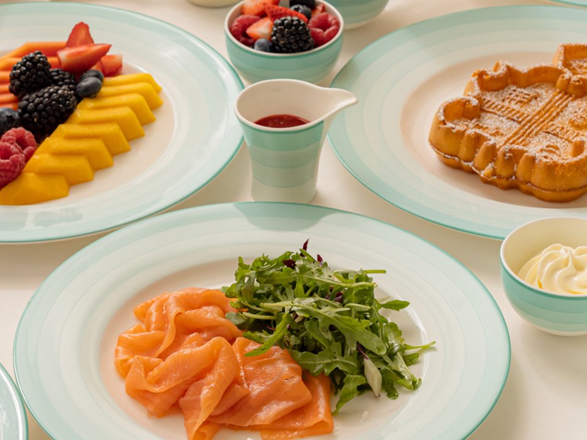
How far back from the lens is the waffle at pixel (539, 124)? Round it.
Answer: approximately 37 inches
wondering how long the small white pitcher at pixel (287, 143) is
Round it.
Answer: approximately 3 inches
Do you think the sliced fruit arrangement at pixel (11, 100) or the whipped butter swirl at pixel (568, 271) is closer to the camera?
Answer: the whipped butter swirl
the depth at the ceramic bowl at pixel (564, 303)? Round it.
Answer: approximately 30 inches
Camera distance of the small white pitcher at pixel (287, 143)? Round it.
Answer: approximately 34 inches
